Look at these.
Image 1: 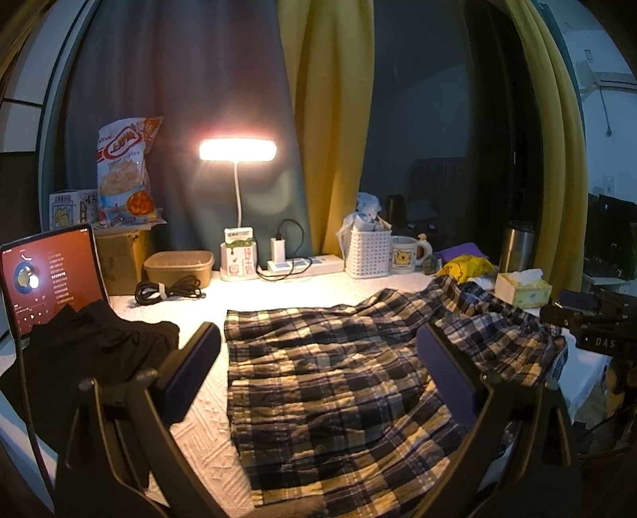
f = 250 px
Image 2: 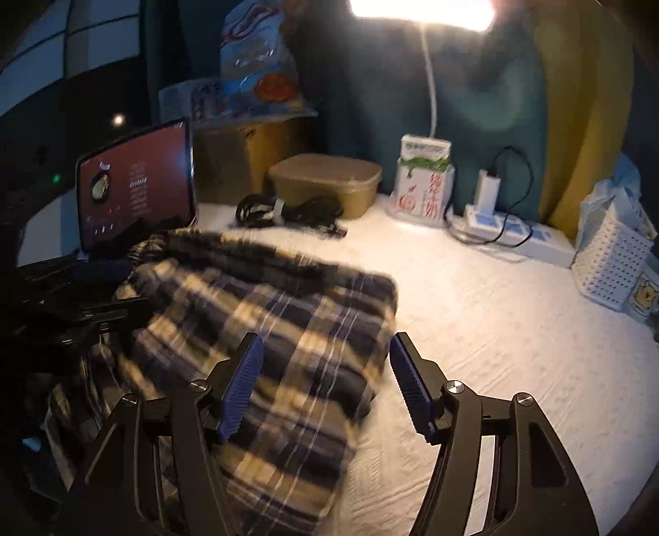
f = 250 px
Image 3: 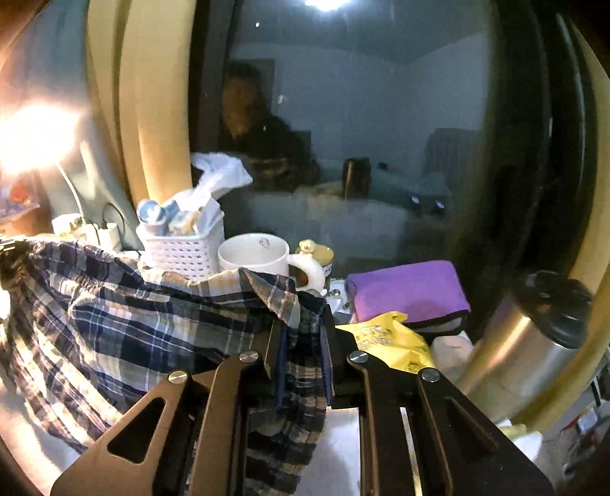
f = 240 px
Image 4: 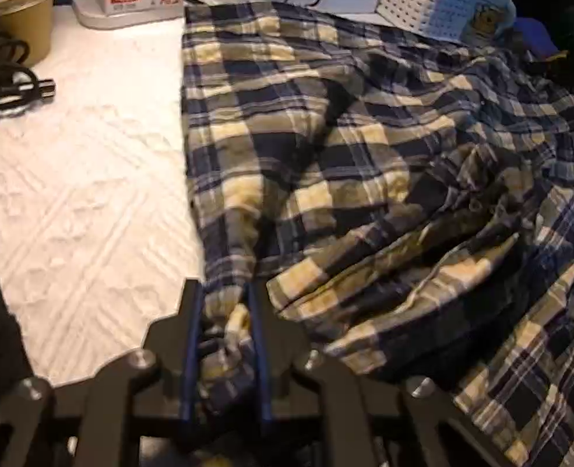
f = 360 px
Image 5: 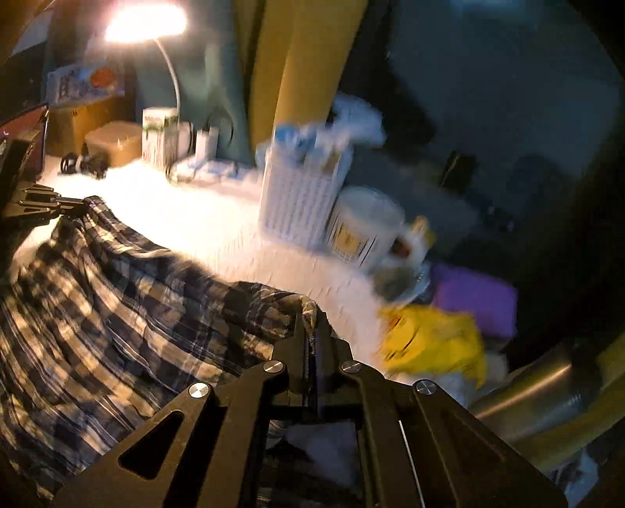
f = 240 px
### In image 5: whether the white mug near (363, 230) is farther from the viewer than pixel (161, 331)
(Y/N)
Y.

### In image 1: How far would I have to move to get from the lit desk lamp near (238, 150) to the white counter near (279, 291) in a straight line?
30.3 cm.

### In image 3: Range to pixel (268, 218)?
43.3 cm.

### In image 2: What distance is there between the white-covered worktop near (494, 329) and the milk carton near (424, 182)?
20.6 cm.

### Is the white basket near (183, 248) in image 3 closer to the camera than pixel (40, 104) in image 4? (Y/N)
N.

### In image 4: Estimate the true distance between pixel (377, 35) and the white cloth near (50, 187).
25.9 cm.

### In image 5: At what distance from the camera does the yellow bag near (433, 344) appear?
20.0 cm.

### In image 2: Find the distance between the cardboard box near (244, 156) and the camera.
33.0 cm.

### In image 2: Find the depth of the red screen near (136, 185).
29.1 cm.

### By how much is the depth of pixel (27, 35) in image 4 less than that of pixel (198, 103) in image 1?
27.8 cm.

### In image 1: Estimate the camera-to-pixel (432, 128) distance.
90.1 cm.

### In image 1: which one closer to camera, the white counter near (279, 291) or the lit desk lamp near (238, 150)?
The lit desk lamp.

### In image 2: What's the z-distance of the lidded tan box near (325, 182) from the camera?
32.7 cm.

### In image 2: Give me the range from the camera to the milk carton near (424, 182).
30.4 cm.

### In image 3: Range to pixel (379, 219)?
47.1 cm.

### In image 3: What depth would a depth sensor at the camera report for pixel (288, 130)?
35.8 cm.

